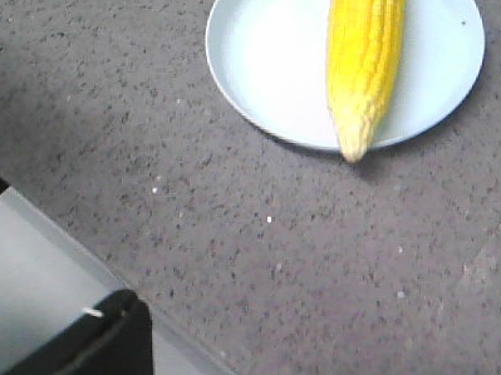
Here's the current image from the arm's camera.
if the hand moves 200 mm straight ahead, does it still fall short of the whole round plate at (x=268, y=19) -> yes
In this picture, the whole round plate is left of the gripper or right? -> left
